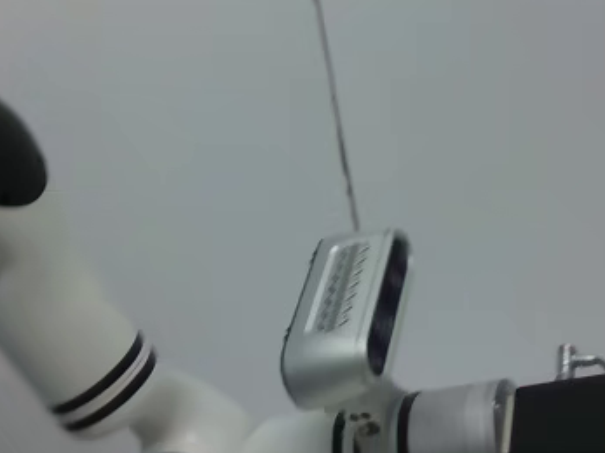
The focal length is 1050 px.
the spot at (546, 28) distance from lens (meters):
0.88
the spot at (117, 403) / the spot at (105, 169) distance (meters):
0.33
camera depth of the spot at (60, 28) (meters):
0.85
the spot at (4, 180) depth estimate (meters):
0.53
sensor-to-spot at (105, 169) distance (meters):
0.87
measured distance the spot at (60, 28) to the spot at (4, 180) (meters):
0.36
